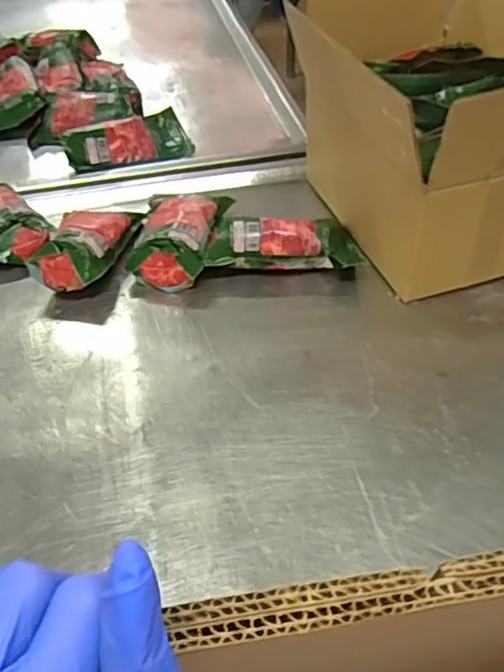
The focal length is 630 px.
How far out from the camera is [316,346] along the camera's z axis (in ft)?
3.039

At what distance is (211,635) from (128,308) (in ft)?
2.772

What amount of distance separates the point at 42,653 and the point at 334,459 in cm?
65.1

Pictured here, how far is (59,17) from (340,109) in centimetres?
143.9

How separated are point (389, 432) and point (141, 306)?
0.418 metres

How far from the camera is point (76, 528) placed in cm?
70.6

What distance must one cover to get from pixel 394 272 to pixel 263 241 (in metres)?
0.214

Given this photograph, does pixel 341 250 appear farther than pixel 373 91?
Yes

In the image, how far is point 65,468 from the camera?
2.507 feet

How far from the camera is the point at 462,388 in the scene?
0.866m

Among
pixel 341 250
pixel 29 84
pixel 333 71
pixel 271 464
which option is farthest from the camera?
pixel 29 84

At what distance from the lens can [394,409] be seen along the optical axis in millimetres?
837

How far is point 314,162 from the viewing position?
1.173 m

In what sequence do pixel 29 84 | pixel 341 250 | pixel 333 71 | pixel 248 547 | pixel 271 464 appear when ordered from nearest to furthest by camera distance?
1. pixel 248 547
2. pixel 271 464
3. pixel 333 71
4. pixel 341 250
5. pixel 29 84

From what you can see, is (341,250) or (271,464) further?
(341,250)

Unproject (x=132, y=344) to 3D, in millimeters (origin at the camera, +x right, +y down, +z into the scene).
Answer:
(-184, 14, 959)

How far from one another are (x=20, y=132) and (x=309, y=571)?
116.3cm

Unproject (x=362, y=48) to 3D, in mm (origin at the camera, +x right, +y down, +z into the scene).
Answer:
(205, -534, 1202)

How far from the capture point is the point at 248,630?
172mm

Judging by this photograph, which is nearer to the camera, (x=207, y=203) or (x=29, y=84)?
(x=207, y=203)

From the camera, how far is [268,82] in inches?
60.57

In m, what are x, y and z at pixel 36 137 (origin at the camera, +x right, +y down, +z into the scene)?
(-0.476, -0.439, 1.388)

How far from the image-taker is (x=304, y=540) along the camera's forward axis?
2.277ft
